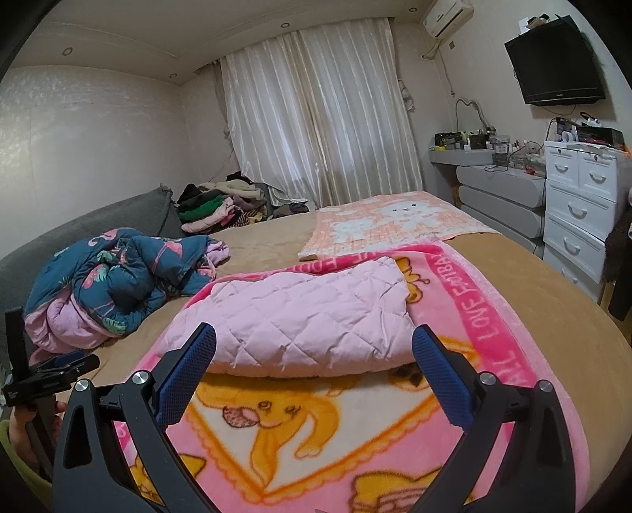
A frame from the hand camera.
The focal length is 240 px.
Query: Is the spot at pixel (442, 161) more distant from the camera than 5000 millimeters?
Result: Nope.
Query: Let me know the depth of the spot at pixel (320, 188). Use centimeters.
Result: 271.6 centimeters.
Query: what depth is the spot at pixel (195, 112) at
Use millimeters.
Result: 2574 millimeters.
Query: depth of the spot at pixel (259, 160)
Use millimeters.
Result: 2692 millimeters.
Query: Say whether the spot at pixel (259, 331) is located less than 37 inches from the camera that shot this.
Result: Yep.
